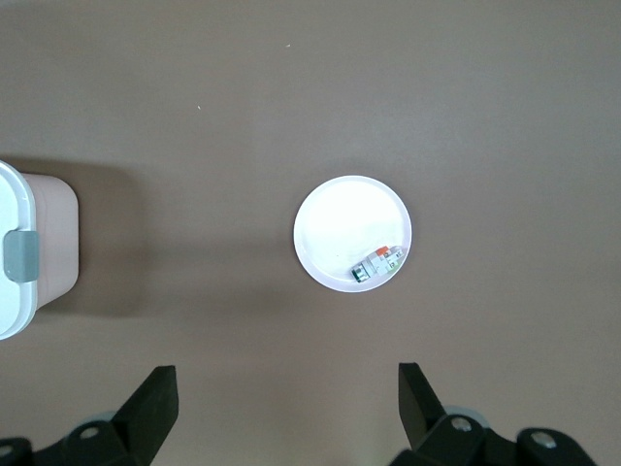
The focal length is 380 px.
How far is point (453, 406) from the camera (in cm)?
63.8
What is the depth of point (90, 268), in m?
0.625
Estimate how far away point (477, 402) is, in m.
0.639
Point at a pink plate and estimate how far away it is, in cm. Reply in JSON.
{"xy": [352, 233], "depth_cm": 60.3}
